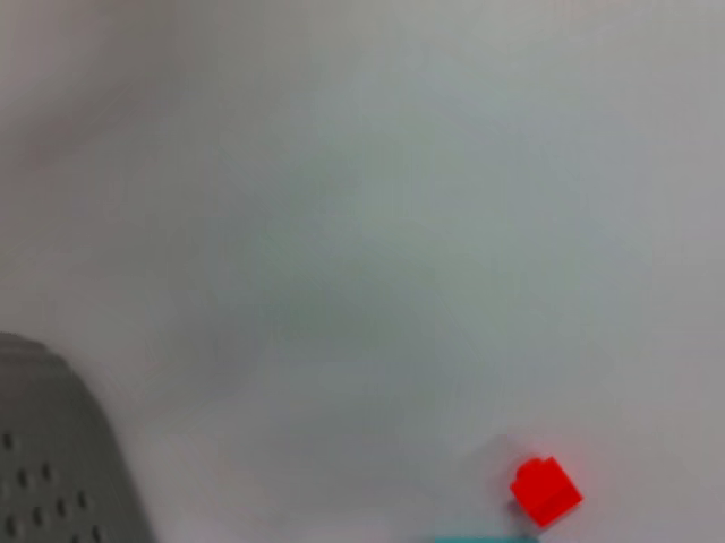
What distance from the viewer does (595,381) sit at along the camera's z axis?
0.689ft

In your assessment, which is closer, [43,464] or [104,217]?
[43,464]

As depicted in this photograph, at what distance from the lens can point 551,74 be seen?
0.222 meters

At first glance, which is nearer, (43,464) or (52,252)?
(43,464)

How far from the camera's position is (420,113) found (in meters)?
0.227

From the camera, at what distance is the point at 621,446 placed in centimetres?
20.7

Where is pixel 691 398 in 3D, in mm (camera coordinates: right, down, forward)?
(99, 36, 205)

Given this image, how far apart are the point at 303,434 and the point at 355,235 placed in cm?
6.6

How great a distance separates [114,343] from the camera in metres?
0.233

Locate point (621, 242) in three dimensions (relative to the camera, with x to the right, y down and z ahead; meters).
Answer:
(0.082, -0.010, 0.213)

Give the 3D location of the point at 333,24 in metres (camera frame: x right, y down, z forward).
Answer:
(-0.007, -0.085, 0.234)

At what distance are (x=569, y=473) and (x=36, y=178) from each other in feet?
0.659

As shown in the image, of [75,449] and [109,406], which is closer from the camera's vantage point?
[75,449]

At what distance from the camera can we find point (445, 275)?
22.0 cm

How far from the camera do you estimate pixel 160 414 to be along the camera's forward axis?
0.228 meters

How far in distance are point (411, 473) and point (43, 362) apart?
0.385 feet

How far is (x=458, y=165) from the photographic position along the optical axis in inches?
8.78

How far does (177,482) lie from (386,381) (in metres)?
0.076

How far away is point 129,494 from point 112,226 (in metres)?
0.089

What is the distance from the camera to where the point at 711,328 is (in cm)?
20.7

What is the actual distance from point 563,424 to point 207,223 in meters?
0.131
